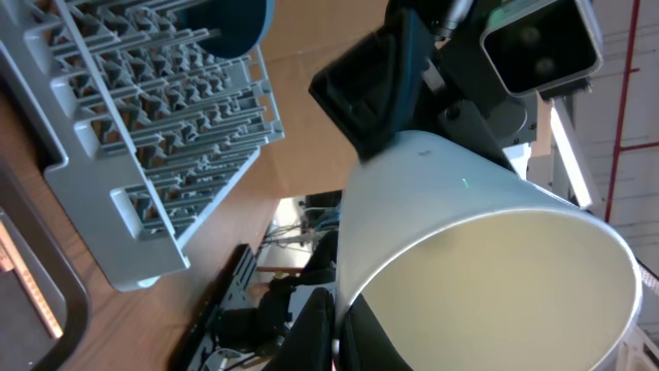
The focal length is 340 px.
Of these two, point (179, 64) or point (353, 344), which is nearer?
point (353, 344)

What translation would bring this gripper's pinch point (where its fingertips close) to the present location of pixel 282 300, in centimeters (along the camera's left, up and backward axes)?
(7.4, -13.8, -41.0)

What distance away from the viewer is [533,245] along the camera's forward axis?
10.2cm

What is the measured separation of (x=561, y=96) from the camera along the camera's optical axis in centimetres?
17.8

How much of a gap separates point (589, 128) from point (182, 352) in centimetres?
452.3

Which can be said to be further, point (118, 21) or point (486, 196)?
point (118, 21)

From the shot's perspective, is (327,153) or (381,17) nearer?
(381,17)

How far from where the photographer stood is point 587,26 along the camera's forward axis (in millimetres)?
154

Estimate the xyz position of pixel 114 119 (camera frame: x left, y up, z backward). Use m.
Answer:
(0.199, 0.062, -0.304)

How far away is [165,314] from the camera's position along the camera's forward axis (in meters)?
0.467

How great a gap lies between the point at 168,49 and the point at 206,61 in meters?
0.086

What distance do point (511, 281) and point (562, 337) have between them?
0.065ft

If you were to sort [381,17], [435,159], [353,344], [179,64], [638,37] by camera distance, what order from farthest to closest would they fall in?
[638,37] → [381,17] → [179,64] → [435,159] → [353,344]

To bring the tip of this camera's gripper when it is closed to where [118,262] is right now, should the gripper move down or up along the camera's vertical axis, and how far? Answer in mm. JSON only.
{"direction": "down", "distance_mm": 51}

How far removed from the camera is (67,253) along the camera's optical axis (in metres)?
0.341

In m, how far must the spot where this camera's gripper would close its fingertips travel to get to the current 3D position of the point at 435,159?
0.053

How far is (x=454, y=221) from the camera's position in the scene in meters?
0.065

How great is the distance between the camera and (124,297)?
404mm

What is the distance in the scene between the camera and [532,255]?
10.3 centimetres

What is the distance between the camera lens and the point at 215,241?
626mm

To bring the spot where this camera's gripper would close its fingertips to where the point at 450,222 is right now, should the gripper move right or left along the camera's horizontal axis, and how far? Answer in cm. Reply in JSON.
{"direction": "right", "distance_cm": 2.4}

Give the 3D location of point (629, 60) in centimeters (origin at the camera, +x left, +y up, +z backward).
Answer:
(-300.3, 127.2, -334.2)

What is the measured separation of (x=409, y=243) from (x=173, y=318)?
517mm

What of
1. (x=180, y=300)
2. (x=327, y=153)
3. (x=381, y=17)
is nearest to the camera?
(x=180, y=300)

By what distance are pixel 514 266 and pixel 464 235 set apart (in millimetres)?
19

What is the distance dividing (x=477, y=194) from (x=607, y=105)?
463.4 centimetres

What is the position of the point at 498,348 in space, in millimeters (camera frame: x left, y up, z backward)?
(-53, -52, -105)
